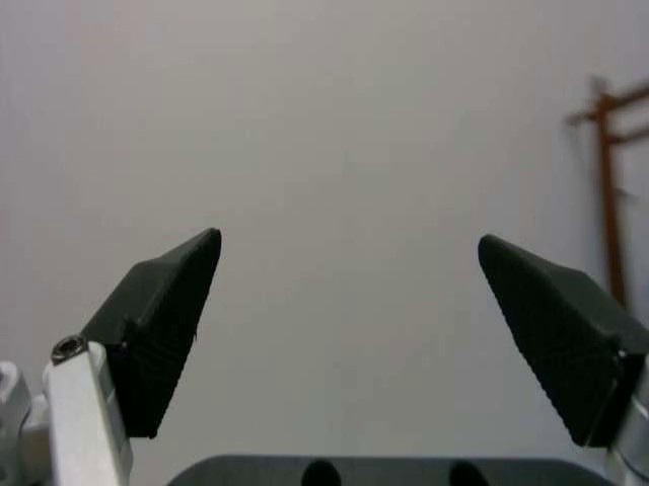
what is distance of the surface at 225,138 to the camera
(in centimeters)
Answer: 71.6 cm
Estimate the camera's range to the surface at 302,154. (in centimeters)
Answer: 75.6 cm
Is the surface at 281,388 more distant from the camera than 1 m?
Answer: nope
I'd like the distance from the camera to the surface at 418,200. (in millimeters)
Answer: 812 mm
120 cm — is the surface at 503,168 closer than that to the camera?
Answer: yep
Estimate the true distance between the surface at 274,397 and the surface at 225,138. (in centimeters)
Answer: 42.4 cm
